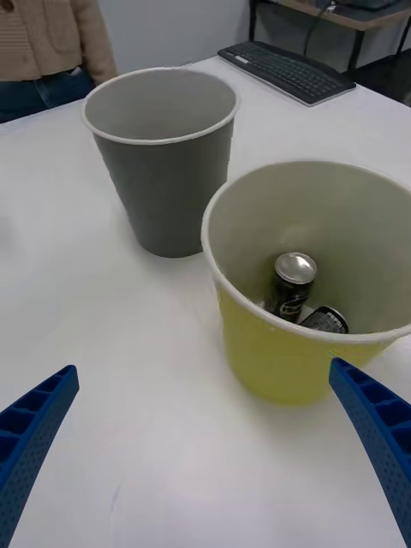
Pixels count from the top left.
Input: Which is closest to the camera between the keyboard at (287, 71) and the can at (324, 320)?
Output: can
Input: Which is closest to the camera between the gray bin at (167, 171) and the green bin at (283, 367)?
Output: green bin
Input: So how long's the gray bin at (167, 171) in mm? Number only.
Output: 267
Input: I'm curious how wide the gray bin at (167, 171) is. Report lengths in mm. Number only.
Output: 178
